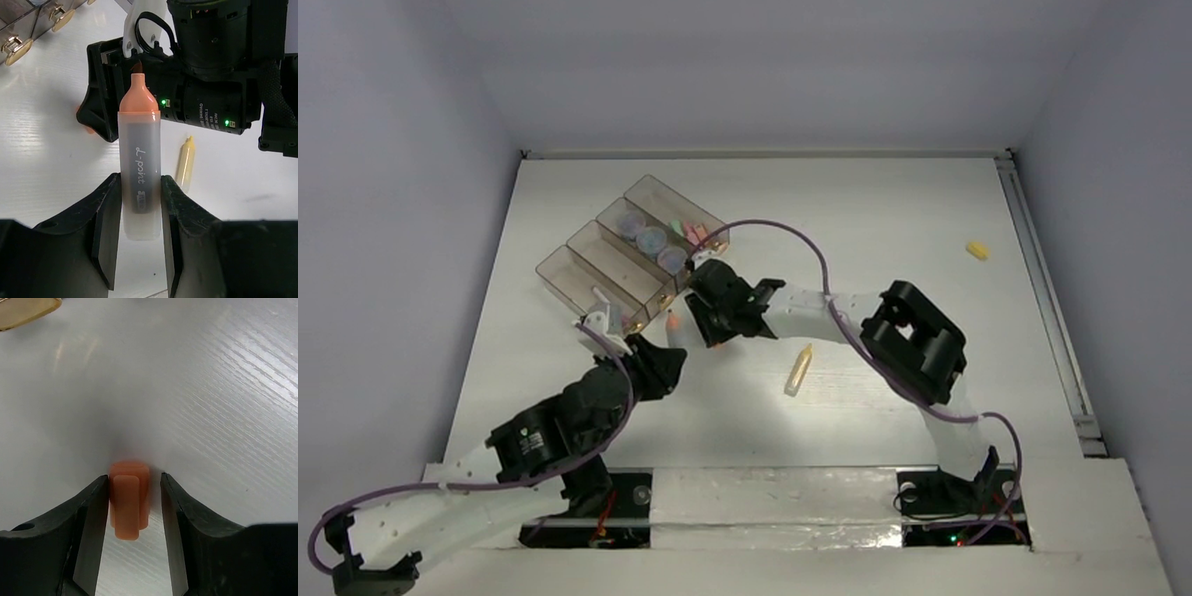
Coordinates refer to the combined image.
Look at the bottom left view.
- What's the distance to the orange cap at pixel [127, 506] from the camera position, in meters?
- 0.137 m
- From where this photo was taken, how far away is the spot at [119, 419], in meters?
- 0.144 m
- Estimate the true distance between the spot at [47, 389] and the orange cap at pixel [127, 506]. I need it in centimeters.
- 8.3 cm
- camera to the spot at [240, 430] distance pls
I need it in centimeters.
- 14.0 cm
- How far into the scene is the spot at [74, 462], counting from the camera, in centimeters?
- 15.2 cm
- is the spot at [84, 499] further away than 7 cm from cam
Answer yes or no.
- yes
